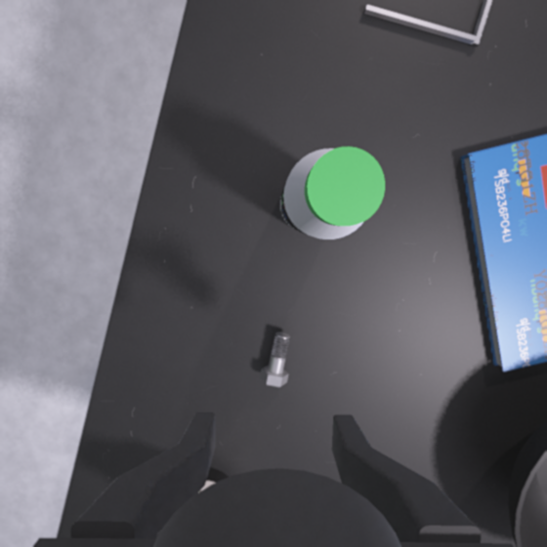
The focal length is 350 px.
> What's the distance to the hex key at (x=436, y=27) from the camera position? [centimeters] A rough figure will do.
That's 24 centimeters.
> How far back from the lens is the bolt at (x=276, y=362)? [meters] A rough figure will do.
0.27 meters.
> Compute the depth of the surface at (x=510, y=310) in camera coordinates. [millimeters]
I'd estimate 266 millimeters.
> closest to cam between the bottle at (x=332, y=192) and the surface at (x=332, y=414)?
The closer one is the bottle at (x=332, y=192).
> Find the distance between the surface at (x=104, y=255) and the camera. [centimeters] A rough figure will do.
Estimated at 113 centimeters.
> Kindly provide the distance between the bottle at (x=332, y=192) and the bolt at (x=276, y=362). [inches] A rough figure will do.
The distance is about 7 inches.
